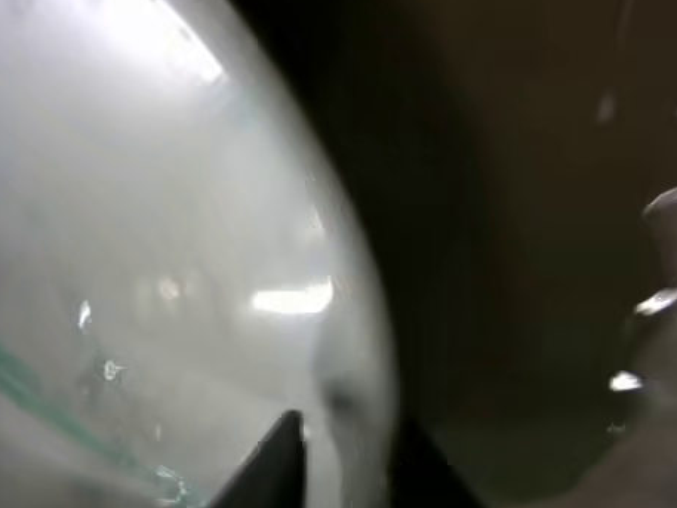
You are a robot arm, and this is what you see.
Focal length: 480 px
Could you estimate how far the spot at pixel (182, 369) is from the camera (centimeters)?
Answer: 11.1 centimeters.
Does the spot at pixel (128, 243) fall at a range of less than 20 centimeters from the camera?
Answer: Yes.
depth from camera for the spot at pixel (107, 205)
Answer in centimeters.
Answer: 9.5 centimeters.
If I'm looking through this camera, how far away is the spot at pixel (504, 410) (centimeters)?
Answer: 9.3 centimeters.
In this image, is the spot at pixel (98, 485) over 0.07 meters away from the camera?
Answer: Yes.
